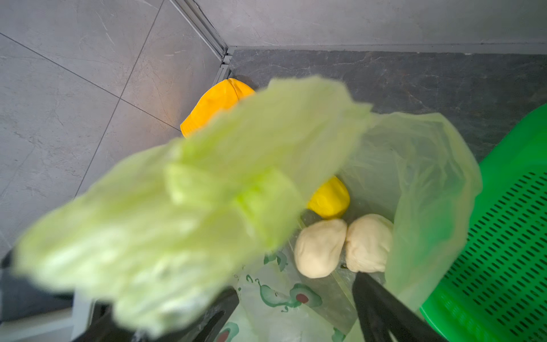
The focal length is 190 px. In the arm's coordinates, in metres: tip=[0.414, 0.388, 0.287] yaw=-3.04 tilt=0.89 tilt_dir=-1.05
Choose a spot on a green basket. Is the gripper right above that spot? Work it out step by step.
Green basket: pixel (487, 302)
Where the gripper would land: (327, 256)
Error right in the image: about 0.167 m
Error up in the image: about -0.046 m
Image right, in the arm's axes = (cos(yaw), sin(yaw)) = (cos(-3.04), sin(-3.04)) = (-0.995, -0.101)
Image up, in the arm's axes = (-sin(yaw), cos(yaw)) = (0.101, -0.995)
Move = error right * image right + error up * image up = 0.167 * (-0.995, -0.101) + (-0.046) * (0.101, -0.995) = (-0.171, 0.029) m
New position = tip + move = (0.414, 0.388) + (-0.171, 0.029) = (0.243, 0.417) m
Distance to move = sqrt((-0.171)^2 + 0.029^2) = 0.173 m
Lined up (within 0.02 m)? 0.173 >= 0.02, so no
